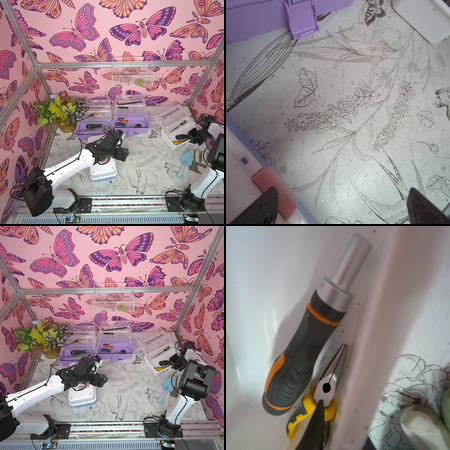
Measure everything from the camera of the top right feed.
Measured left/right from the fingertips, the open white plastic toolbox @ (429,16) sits 0.176 m right.
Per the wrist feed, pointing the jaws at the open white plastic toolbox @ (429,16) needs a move up.
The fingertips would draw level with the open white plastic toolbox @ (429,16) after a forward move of 0.280 m.
